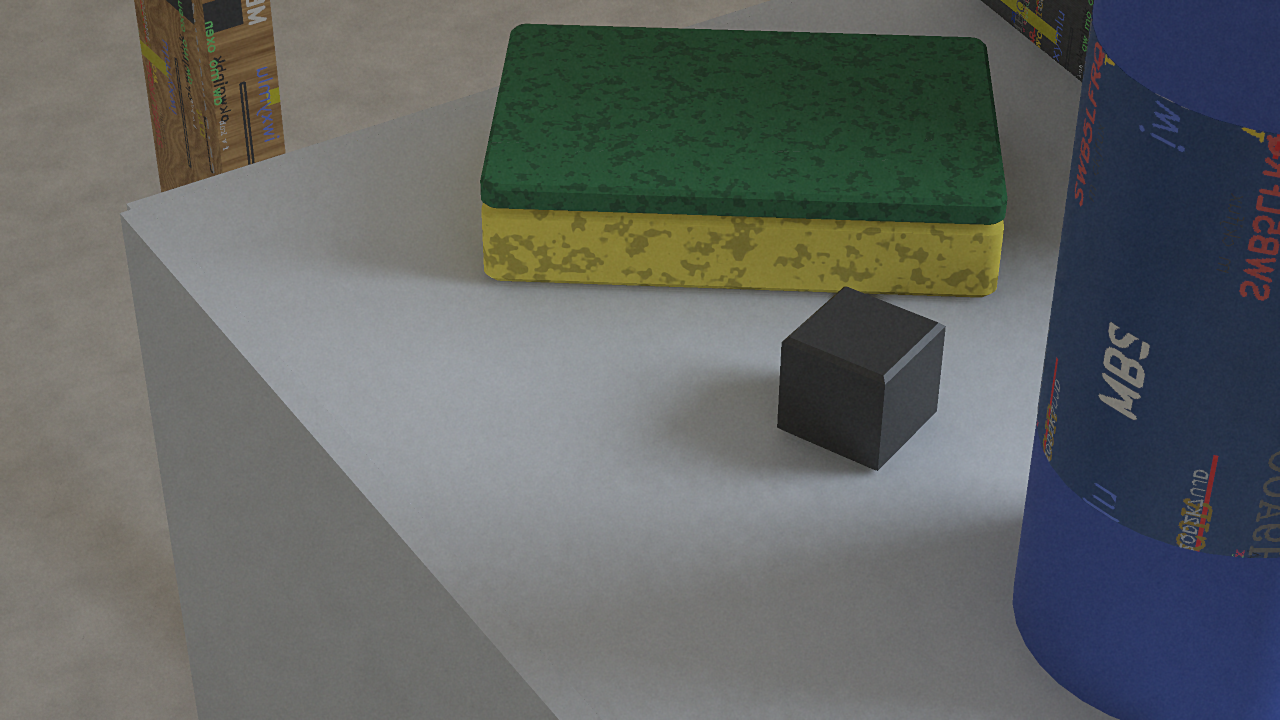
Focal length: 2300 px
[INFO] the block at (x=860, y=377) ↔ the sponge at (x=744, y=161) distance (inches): 3
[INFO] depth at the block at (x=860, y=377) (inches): 17
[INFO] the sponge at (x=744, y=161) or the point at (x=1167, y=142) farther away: sponge at (x=744, y=161)
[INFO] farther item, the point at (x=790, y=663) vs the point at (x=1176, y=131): point at (x=790, y=663)
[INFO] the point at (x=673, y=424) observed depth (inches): 18
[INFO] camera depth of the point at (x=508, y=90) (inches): 20
